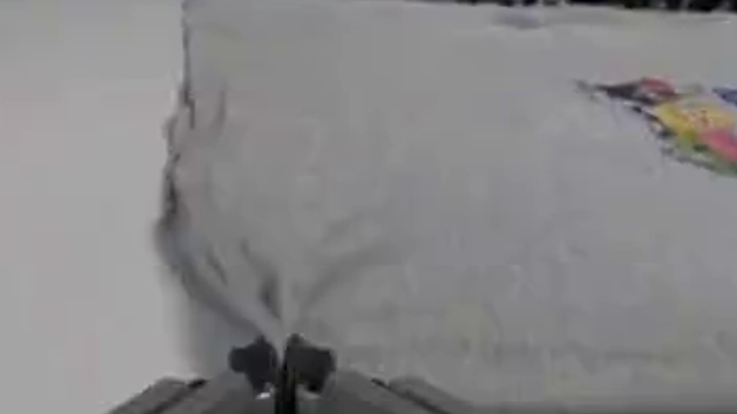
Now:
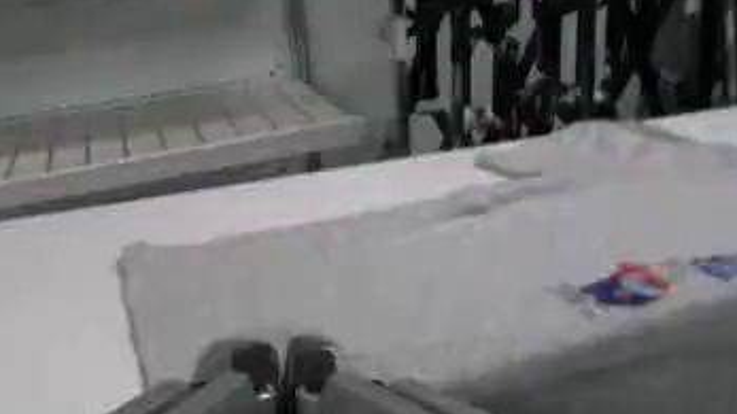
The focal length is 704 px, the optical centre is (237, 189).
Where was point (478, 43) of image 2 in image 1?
out of view
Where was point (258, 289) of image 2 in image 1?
[297, 87]
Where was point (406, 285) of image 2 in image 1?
[457, 110]
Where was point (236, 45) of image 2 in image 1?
out of view
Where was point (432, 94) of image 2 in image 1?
out of view
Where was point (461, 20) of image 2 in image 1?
out of view
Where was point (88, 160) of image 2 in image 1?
out of view
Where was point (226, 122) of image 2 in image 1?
out of view
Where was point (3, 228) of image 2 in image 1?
out of view
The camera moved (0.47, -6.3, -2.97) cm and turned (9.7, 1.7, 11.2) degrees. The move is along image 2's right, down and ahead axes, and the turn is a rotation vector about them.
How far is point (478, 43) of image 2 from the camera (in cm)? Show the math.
In image 1: out of view, so can't triangulate
Depth ≈ 117.1 cm
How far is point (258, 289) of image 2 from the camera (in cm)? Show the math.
In image 1: (297, 87)
Lens distortion: small
Without the rotation = (297, 87) rotated by (-9.7, -1.7, -11.2) degrees = (266, 199)
Parallax in y = 199 - 289 = -90 px
Pixels from centre = 199 - 189 = 10 px
Depth = (focal length × move down - pixels from centre × move ahead) / parallax = (704 × (-6.3) - 10 × (-2.97)) / (-90) = (-4435.2 - (-29.7)) / (-90) = -4405.5 / (-90) = 49.0 cm
